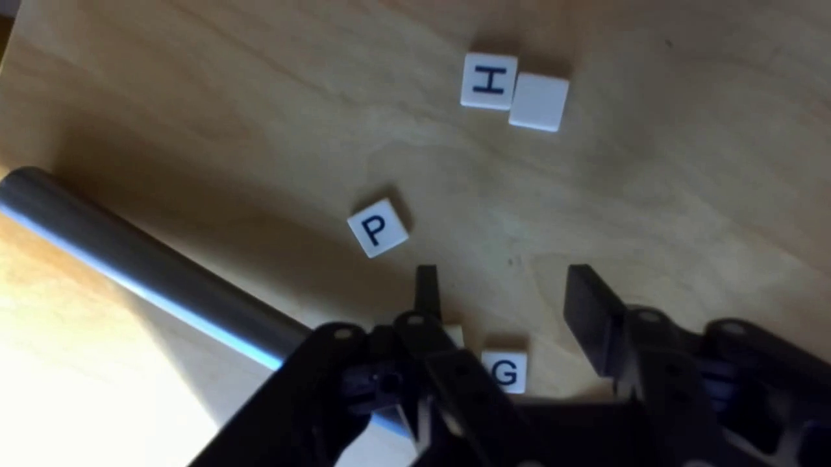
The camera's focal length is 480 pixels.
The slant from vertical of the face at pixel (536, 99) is 88 deg.
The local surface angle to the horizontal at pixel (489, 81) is 2 deg.
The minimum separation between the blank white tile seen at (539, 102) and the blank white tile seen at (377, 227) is 5 cm.
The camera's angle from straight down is 14 deg.
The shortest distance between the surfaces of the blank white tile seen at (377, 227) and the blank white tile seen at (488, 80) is 5 cm.
